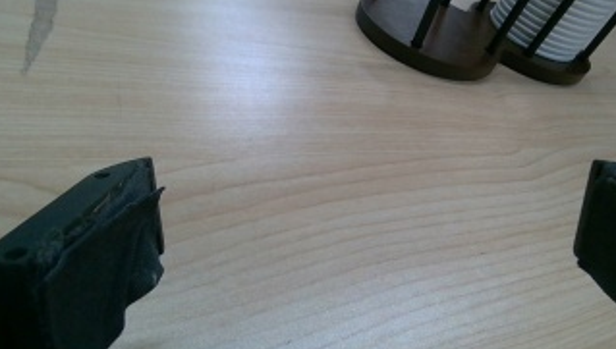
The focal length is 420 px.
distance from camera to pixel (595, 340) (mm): 158
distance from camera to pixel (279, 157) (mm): 181
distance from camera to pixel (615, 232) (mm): 77
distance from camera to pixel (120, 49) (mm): 202
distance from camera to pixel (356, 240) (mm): 161
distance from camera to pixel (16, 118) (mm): 158
